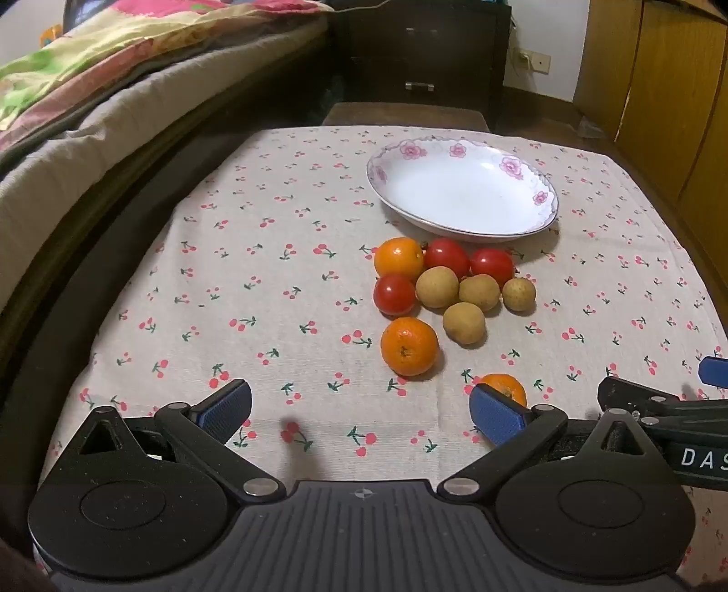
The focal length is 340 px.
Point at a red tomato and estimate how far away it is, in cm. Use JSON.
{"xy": [395, 297], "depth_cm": 22.1}
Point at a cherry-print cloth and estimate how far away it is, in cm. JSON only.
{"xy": [256, 282], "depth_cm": 25.4}
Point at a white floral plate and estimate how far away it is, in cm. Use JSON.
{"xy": [463, 190], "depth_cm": 32.6}
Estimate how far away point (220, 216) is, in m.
0.31
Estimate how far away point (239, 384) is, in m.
0.13
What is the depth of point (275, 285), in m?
0.25
